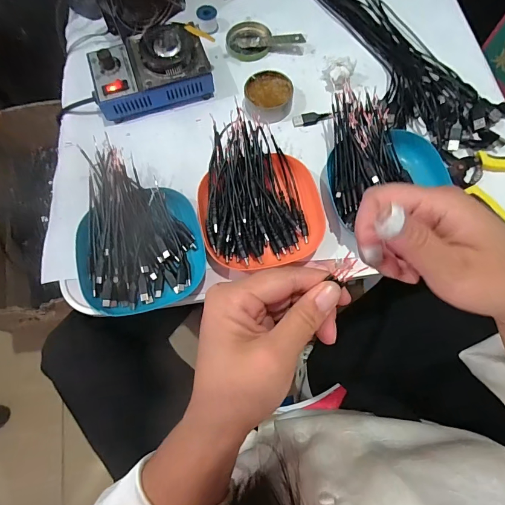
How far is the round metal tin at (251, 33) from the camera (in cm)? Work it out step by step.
Edges: (226, 35), (271, 34)
Real size ~ 6.7 cm
Size in the image = sqrt((271 - 226)**2 + (35 - 34)**2) = 45 px
Focal length ~ 360 px
Distance from the camera = focal length * real size / size in the image = 360 * 6.7 / 45 = 53.6 cm
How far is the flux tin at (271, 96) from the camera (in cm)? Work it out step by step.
Edges: (268, 70), (268, 123)
Real size ~ 7.1 cm
Size in the image = 123 - 70 = 53 px
Distance from the camera = focal length * real size / size in the image = 360 * 7.1 / 53 = 48.2 cm
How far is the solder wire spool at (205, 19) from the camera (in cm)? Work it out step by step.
Edges: (209, 5), (209, 34)
Real size ~ 4.4 cm
Size in the image = 34 - 5 = 29 px
Distance from the camera = focal length * real size / size in the image = 360 * 4.4 / 29 = 54.6 cm
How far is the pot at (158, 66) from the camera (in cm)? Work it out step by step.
Edges: (93, 95), (210, 64)
Real size ~ 16.1 cm
Size in the image = sqrt((210 - 93)**2 + (95 - 64)**2) = 121 px
Distance from the camera = focal length * real size / size in the image = 360 * 16.1 / 121 = 47.9 cm
